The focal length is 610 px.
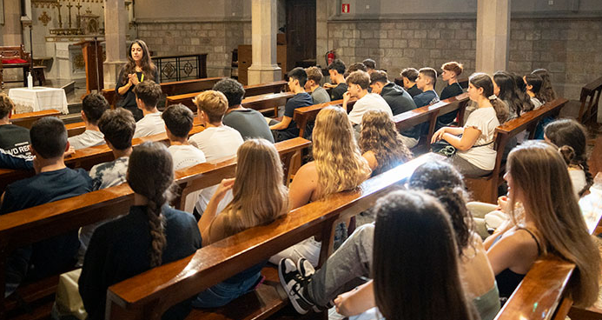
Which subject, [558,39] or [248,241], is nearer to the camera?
[248,241]

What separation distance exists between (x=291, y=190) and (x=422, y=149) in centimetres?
337

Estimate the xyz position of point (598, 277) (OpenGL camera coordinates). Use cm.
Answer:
(111, -44, -231)

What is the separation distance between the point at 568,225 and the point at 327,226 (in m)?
1.04

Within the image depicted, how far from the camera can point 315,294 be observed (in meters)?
2.65

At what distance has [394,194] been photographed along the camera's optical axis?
1533 mm

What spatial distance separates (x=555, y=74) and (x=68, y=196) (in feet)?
33.6

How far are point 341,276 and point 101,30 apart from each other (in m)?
13.6

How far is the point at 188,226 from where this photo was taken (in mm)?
2378

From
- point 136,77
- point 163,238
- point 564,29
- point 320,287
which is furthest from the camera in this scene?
point 564,29

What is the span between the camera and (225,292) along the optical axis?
268cm

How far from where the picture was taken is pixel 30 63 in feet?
36.1

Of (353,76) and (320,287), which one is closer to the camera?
(320,287)

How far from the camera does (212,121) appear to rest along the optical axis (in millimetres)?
4107

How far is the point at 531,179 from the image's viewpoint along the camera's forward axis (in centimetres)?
230

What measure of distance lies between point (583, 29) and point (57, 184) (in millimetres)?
10233

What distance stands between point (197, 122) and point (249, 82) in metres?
4.76

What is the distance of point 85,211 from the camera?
8.71 feet

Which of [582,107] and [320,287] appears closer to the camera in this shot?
[320,287]

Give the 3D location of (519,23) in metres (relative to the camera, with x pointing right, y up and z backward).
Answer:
(4.07, 2.54, -11.34)

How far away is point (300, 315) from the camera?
2826 mm

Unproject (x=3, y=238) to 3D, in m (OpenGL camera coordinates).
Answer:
(-1.16, -0.31, -2.36)

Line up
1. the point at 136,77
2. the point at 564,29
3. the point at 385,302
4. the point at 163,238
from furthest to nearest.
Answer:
the point at 564,29
the point at 136,77
the point at 163,238
the point at 385,302
